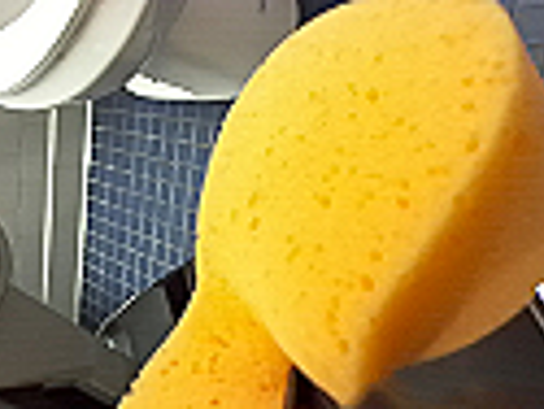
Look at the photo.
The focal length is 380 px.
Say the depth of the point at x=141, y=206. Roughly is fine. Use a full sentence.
By my estimate, the point at x=141, y=206 is 100 centimeters from the camera.
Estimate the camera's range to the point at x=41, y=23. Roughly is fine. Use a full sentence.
The point at x=41, y=23 sits 40 centimeters from the camera.
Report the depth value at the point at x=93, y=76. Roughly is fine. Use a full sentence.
The distance from the camera to the point at x=93, y=76 is 45 centimeters.
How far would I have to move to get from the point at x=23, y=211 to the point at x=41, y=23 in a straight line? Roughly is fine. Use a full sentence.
Between the point at x=23, y=211 and the point at x=41, y=23, the distance is 79 centimeters.
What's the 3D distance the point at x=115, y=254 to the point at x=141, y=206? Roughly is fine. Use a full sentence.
Between the point at x=115, y=254 and the point at x=141, y=206, the distance is 19 centimeters.
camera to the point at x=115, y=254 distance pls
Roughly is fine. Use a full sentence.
Seen from the camera, the point at x=115, y=254 lies at a depth of 108 centimeters.
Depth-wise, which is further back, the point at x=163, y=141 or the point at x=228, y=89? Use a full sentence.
Checking the point at x=163, y=141 against the point at x=228, y=89, the farther from the camera turns out to be the point at x=163, y=141.
